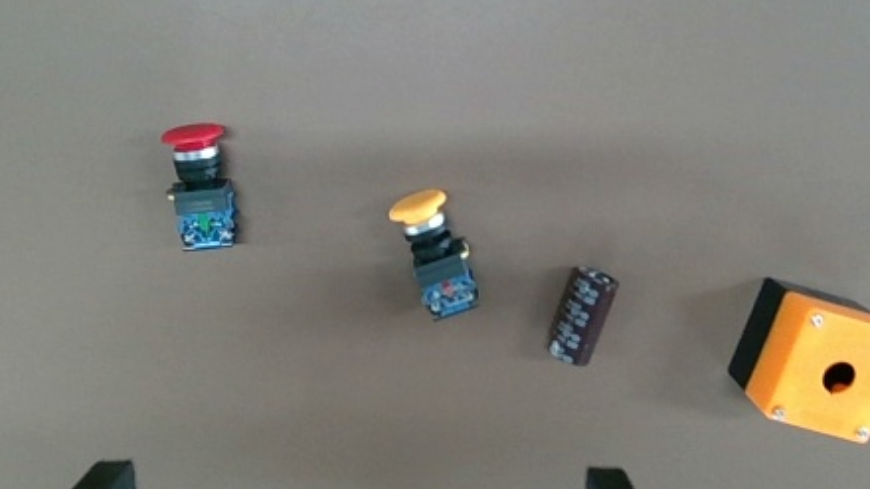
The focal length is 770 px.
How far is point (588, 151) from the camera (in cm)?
50.9
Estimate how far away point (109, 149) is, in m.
0.507
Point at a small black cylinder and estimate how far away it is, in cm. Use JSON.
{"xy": [582, 317], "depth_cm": 50.8}
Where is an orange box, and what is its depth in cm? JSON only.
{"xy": [823, 361], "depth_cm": 47.6}
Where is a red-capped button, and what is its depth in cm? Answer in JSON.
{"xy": [198, 189], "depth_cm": 48.8}
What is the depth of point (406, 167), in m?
0.511
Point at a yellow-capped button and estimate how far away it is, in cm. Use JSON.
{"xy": [434, 254], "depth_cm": 49.9}
